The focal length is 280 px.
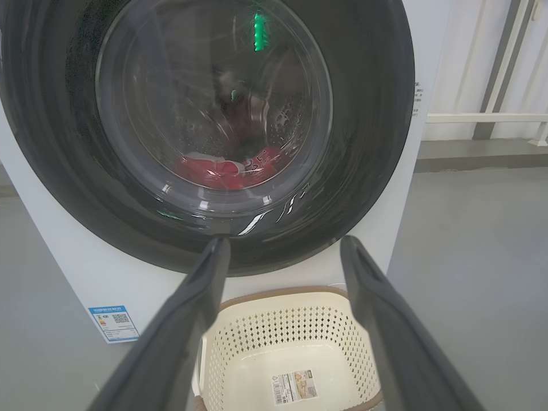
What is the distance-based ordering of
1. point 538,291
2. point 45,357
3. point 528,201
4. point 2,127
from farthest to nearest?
point 528,201
point 538,291
point 45,357
point 2,127

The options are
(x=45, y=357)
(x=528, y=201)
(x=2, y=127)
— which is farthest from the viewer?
(x=528, y=201)

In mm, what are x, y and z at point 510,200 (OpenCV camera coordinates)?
(1054, -26, 1189)

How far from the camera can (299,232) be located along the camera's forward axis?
1.420ft

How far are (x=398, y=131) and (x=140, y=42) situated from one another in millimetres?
340

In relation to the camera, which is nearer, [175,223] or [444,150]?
[175,223]

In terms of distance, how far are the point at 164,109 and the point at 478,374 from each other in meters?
0.766

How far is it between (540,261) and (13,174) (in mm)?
1339

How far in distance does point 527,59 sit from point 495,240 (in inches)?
36.71

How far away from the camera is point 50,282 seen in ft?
2.164

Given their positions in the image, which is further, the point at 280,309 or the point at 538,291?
the point at 538,291

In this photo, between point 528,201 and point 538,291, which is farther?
point 528,201

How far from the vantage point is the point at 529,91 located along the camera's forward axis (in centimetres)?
128.1

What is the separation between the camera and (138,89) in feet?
1.261

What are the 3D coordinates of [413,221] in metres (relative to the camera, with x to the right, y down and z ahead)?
(0.512, 0.060, 1.005)

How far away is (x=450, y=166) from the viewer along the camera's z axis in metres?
1.371

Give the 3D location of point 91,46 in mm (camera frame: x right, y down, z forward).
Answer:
(-207, -181, 326)

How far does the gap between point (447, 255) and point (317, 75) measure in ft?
2.493

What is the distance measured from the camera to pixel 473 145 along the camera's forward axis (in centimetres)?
143.3

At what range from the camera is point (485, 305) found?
693 millimetres

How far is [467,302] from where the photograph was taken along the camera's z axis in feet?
2.284

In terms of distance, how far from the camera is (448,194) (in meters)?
1.192

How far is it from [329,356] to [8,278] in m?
0.768
